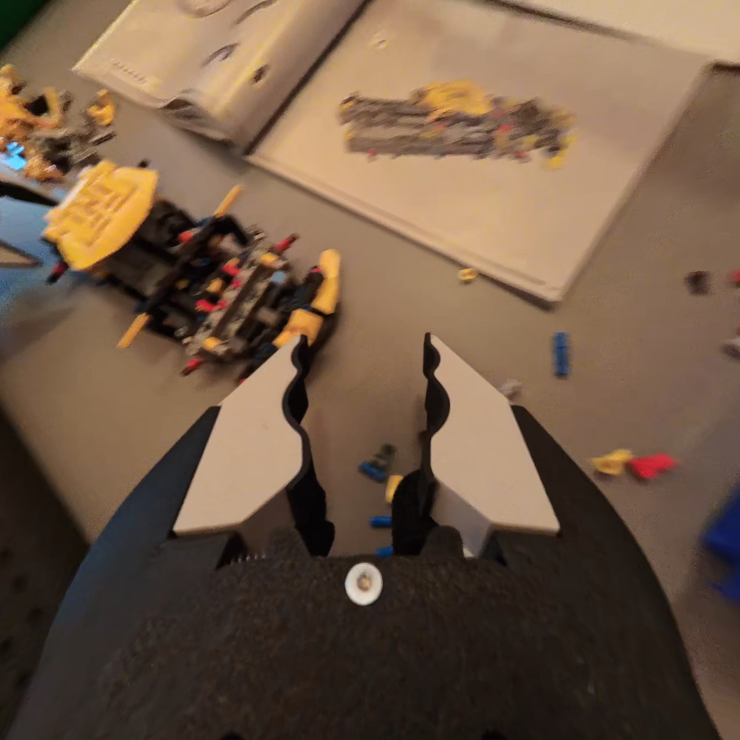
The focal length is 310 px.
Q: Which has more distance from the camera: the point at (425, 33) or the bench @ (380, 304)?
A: Probably the point at (425, 33).
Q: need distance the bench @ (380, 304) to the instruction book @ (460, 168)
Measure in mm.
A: It's about 111 mm.
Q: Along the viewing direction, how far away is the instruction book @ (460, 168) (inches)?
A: I'd say 8.4 in.
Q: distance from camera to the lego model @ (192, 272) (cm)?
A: About 19.8 cm from the camera.
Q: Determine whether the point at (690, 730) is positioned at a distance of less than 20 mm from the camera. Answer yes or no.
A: No.
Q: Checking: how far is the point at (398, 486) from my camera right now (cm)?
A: The depth is 17.4 cm.
